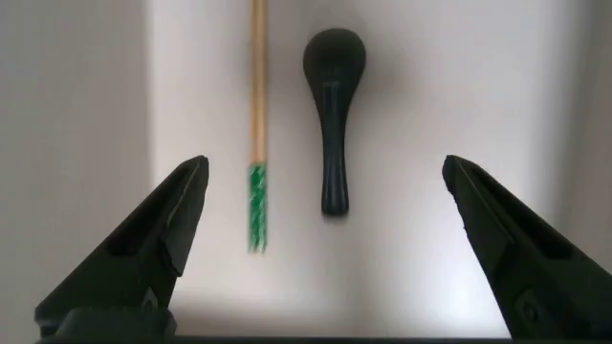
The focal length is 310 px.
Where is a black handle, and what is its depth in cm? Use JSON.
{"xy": [335, 53], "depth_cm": 22.3}
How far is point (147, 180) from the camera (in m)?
0.272
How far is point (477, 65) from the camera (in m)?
0.245
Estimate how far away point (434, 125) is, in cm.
25.5
